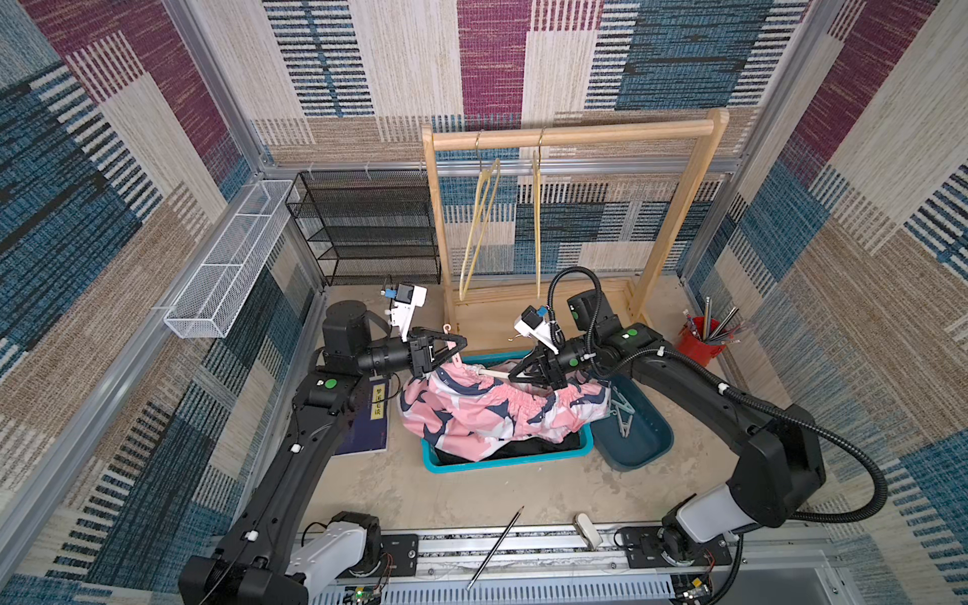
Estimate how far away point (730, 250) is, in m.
1.046
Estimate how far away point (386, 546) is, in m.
0.756
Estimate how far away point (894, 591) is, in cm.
65.1
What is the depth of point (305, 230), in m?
1.114
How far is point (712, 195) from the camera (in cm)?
105.7
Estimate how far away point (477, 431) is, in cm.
74.0
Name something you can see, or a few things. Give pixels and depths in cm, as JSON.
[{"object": "mint clothespin", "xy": [621, 402], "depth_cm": 94.1}, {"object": "white clothespin", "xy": [625, 427], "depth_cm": 89.8}, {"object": "yellow hanger of beige shorts", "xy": [478, 228], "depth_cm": 113.5}, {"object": "small white block", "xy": [588, 533], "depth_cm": 75.2}, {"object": "thin metal rod", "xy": [513, 521], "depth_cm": 79.0}, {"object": "black wire shelf rack", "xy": [363, 227], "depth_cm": 111.6}]
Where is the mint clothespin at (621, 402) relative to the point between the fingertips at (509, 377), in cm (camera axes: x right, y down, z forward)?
28.7, 9.4, 20.5
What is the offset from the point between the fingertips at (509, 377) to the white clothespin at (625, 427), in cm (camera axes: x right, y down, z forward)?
28.0, 14.3, 16.3
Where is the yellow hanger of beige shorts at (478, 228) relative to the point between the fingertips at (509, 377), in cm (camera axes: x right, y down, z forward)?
-7.1, -37.8, 40.0
